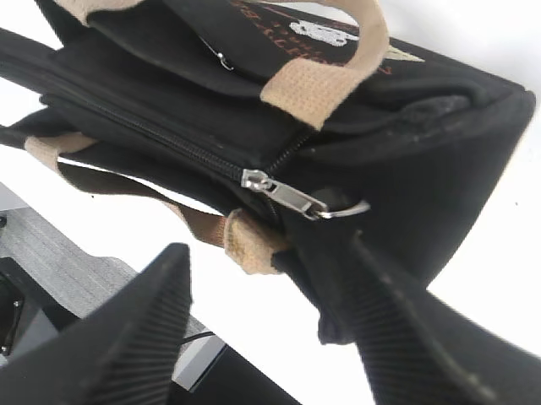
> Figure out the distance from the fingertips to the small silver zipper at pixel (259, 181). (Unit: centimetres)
4.3
